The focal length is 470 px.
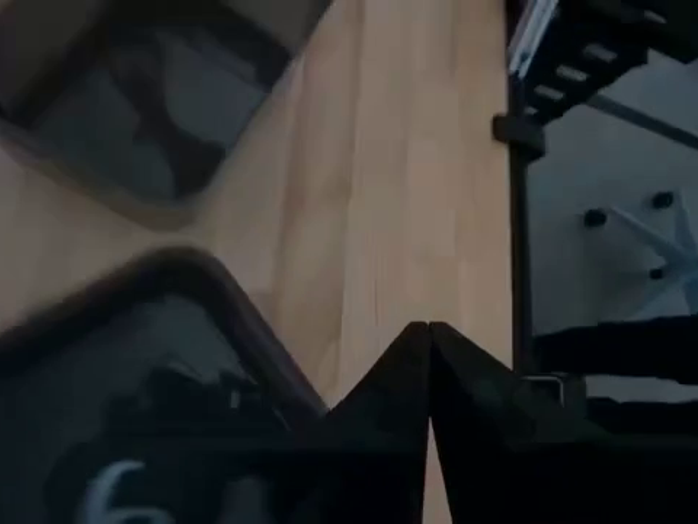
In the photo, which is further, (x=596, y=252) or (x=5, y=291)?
(x=596, y=252)

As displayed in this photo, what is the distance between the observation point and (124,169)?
0.322m

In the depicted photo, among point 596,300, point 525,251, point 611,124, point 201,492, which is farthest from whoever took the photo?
point 611,124

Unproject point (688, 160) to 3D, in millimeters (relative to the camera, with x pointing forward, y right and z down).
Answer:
(1966, 1519, -454)

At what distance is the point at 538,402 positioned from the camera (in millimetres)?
66

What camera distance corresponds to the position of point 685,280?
5.160 feet

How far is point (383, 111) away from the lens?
1.332ft

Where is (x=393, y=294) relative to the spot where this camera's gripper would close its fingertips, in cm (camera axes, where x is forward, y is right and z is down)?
(25.6, 1.5, 0.5)

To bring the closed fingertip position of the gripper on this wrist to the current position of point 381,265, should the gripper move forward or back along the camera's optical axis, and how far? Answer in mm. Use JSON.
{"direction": "forward", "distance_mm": 260}

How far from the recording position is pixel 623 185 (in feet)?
5.777

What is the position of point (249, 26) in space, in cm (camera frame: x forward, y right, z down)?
(38.4, -7.8, -18.7)

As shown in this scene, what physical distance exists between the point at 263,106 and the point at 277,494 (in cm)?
36.7

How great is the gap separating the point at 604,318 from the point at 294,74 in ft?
5.000

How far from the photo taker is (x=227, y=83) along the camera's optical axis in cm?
36.4

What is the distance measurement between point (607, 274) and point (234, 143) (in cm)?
160.9

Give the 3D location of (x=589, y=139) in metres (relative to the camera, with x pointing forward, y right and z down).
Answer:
(1.759, 0.940, -0.481)

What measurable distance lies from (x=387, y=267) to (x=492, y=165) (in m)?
0.151

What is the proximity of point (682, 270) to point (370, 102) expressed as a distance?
1662 mm

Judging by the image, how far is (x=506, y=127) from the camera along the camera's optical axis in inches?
16.97

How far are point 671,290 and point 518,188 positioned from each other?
161.0 centimetres

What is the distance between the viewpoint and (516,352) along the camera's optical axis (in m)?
0.386

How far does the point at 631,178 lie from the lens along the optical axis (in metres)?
1.789

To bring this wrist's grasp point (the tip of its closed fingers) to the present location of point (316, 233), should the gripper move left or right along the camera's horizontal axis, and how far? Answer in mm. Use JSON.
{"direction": "left", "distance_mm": 44}

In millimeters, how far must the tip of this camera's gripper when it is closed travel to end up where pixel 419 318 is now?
262

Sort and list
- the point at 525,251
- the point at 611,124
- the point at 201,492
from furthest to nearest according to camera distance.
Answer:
the point at 611,124
the point at 525,251
the point at 201,492

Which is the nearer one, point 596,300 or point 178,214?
point 178,214

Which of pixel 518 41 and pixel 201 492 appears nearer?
pixel 201 492
